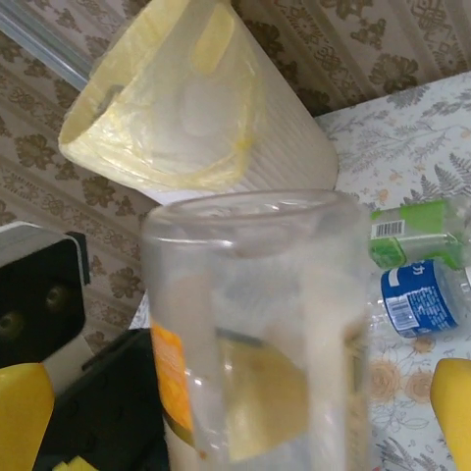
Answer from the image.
I need the approach-axis distance from the fingertips to the pale-yellow bin at pixel (185, 108). (Unit: centimetres) No need to be exact. Answer: 31
I need the approach-axis distance from the fingertips to the green-labelled bottle at pixel (417, 234). (Unit: centimetres) No need to be exact. Answer: 25
how far should the hand go to the side and up or down to be in front of the pale-yellow bin at pixel (185, 108)
(Unit: centimetres) No need to be exact. Use signs: + is left and up. Answer: [5, 3]
Is the green-labelled bottle at pixel (417, 234) to the gripper's left or to its right? Answer: right
